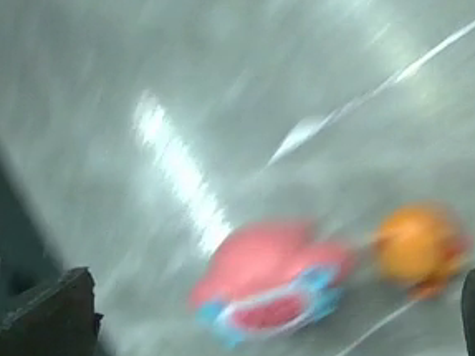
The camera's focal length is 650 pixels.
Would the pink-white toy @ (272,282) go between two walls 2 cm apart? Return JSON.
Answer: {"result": false}
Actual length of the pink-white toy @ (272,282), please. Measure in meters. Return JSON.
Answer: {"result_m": 0.056}
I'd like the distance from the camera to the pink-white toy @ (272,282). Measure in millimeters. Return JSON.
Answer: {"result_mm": 207}
